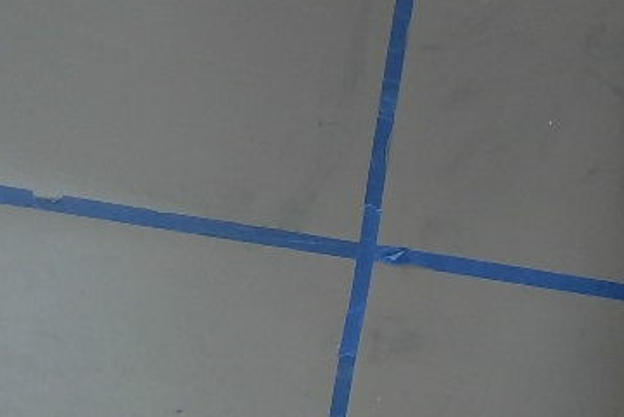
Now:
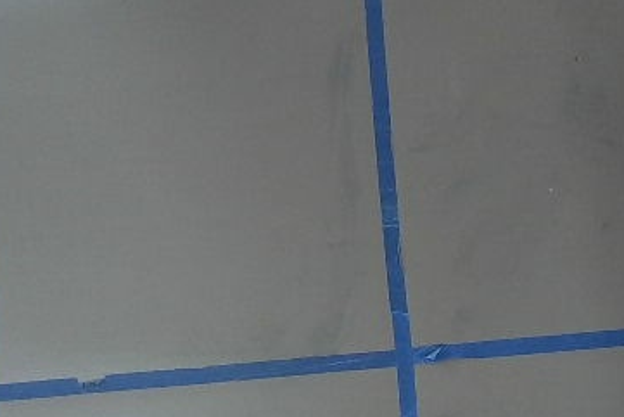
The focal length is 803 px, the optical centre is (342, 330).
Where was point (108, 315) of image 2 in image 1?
[78, 135]
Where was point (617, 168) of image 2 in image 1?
[619, 118]
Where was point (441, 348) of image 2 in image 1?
[404, 252]
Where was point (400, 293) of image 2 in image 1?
[377, 187]
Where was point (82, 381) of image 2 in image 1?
[37, 195]
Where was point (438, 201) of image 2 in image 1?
[437, 105]
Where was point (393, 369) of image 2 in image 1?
[352, 261]
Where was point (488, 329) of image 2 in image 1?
[453, 245]
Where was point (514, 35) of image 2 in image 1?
out of view
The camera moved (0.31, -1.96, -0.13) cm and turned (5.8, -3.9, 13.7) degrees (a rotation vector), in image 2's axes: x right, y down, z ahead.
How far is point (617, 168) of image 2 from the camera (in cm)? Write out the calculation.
Same point in image 1: (619, 118)
Lens distortion: small
With the camera's turn undone = (619, 118) rotated by (-5.8, 3.9, -13.7) degrees = (624, 133)
Parallax in y = 133 - 168 = -35 px
Pixels from centre = 133 - 330 = -197 px
Depth = (focal length · move down - pixels from centre · move ahead) / parallax = (803 · (-1.96) - (-197) · (-0.13)) / (-35) = (-1573.88 - 25.61) / (-35) = -1599.49 / (-35) = 45.7 cm
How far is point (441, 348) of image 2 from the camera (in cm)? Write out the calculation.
Same point in image 1: (404, 252)
Lens distortion: small
With the camera's turn undone = (404, 252) rotated by (-5.8, 3.9, -13.7) degrees = (448, 314)
Parallax in y = 314 - 348 = -34 px
Pixels from centre = 314 - 330 = -16 px
Depth = (focal length · move down - pixels from centre · move ahead) / parallax = (803 · (-1.96) - (-16) · (-0.13)) / (-34) = (-1573.88 - 2.08) / (-34) = -1575.96 / (-34) = 46.4 cm
